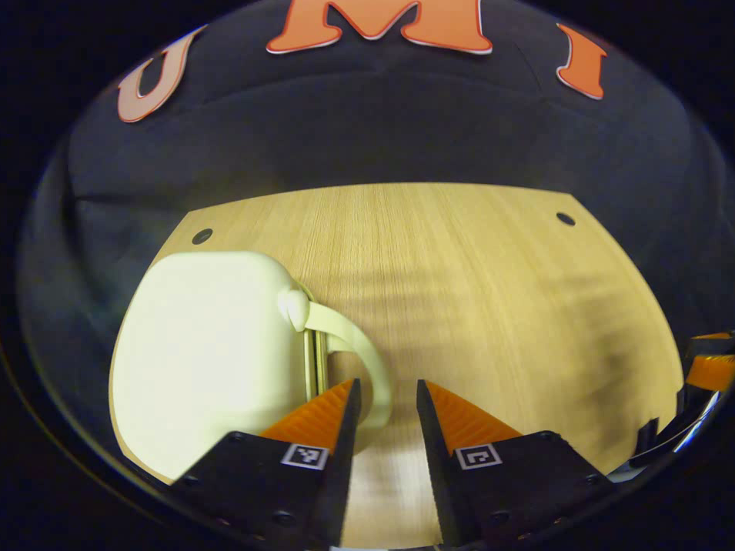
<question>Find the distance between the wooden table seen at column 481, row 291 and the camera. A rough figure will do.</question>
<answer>~11 inches.</answer>
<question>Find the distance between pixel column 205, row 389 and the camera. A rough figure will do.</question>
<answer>~5 inches.</answer>
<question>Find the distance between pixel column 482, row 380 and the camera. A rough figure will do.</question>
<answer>~8 inches.</answer>
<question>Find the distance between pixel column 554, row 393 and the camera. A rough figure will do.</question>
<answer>~7 inches.</answer>
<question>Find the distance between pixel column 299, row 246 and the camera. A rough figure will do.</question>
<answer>~17 inches.</answer>
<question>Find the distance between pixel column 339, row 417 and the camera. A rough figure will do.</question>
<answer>~4 inches.</answer>
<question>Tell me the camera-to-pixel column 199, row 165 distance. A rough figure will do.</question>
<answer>~16 inches.</answer>
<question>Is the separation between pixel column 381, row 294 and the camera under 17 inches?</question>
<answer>Yes.</answer>
